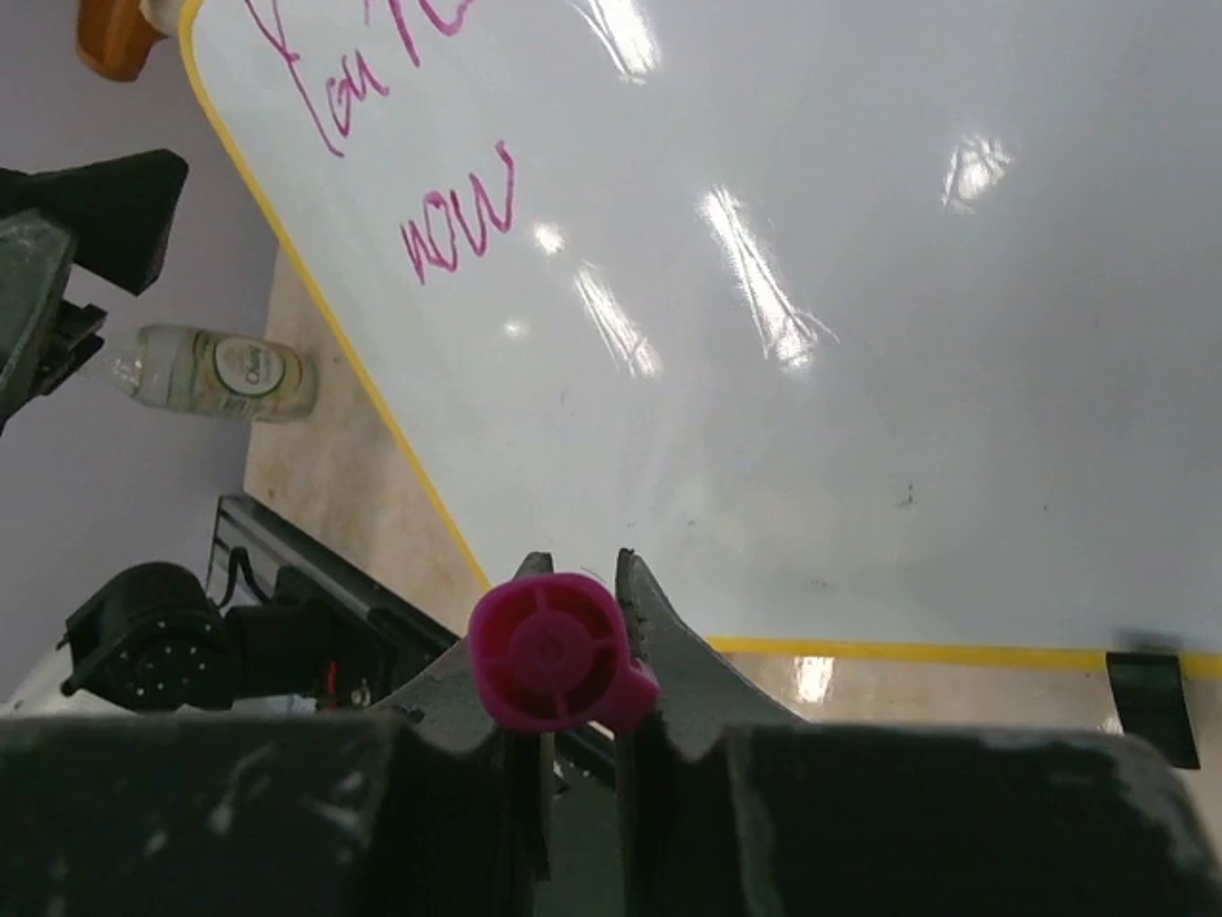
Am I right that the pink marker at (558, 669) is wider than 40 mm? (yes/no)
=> No.
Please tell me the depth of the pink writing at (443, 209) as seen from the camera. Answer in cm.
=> Around 23.2 cm.
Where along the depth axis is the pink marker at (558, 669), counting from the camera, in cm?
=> Around 7.5 cm.
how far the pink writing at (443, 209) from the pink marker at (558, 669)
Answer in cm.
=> Around 19.3 cm.
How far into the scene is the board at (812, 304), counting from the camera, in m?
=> Around 0.171 m.
